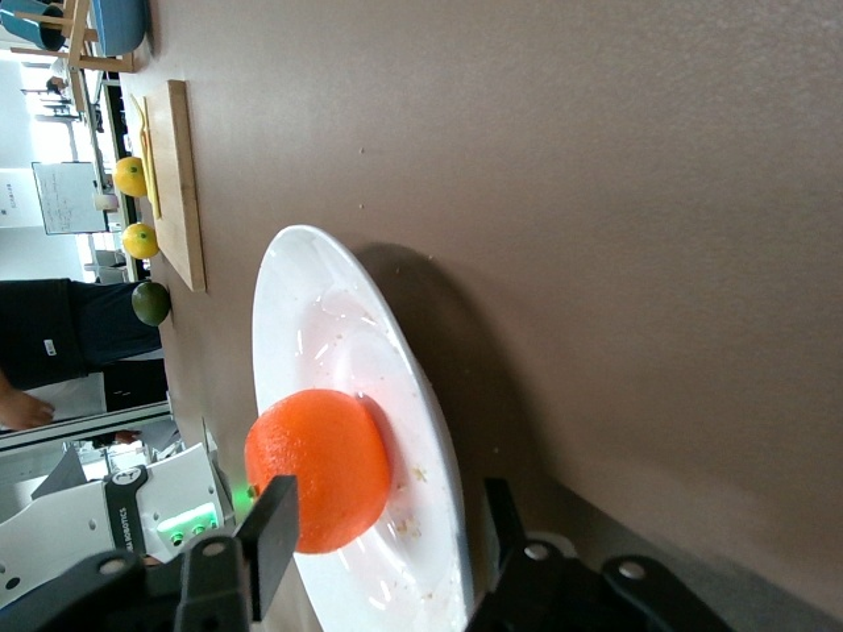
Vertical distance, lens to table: 0.107m
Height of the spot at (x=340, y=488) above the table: 0.035m
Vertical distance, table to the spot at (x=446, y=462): 0.034m
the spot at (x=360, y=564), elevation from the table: 0.015m
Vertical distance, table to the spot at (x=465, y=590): 0.034m
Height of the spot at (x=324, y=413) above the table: 0.032m
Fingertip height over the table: 0.039m
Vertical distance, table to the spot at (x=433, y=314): 0.000m
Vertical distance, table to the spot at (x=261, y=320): 0.033m
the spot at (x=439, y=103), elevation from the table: 0.000m
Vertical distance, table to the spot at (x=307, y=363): 0.016m
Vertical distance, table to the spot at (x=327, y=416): 0.031m
